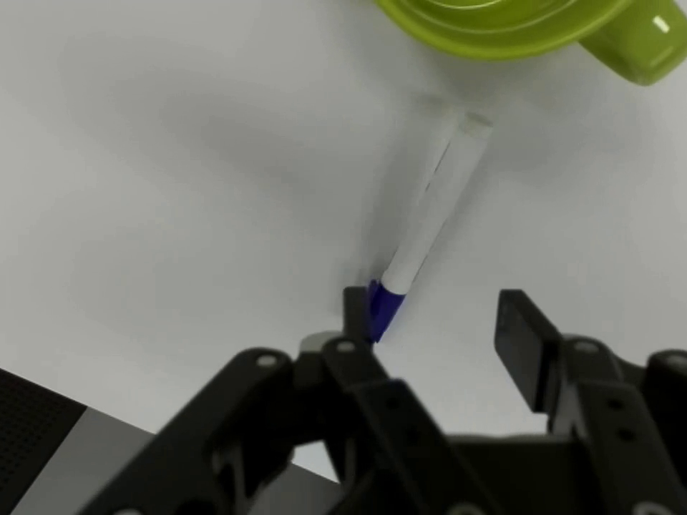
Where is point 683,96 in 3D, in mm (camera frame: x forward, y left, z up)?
(225, -144, 68)

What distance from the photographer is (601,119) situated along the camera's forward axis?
0.23 meters

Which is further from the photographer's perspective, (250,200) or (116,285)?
(116,285)

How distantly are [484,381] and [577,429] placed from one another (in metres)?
0.22

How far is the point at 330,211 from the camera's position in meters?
0.27

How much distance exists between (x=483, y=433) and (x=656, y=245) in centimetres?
14.9

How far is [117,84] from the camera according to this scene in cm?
24.6

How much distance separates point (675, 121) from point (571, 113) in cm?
4.5

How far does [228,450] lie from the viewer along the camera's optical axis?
0.09m

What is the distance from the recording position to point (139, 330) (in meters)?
0.31

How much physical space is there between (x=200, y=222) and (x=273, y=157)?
5.5 cm

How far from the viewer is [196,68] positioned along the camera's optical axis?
9.42 inches

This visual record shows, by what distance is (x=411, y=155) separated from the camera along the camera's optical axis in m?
0.25

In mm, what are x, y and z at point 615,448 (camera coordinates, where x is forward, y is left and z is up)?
(84, -43, -31)

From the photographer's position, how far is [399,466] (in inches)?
3.11

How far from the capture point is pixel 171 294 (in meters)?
0.30

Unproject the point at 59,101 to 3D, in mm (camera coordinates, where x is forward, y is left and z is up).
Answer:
(253, 137, 75)

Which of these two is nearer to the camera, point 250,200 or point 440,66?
point 440,66

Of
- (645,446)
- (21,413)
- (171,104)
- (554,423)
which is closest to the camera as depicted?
(645,446)

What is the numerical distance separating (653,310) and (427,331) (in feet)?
0.38

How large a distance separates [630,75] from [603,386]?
0.350ft

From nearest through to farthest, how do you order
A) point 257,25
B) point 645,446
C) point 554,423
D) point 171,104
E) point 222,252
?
point 645,446
point 554,423
point 257,25
point 171,104
point 222,252

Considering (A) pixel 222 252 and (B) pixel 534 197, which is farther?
(A) pixel 222 252
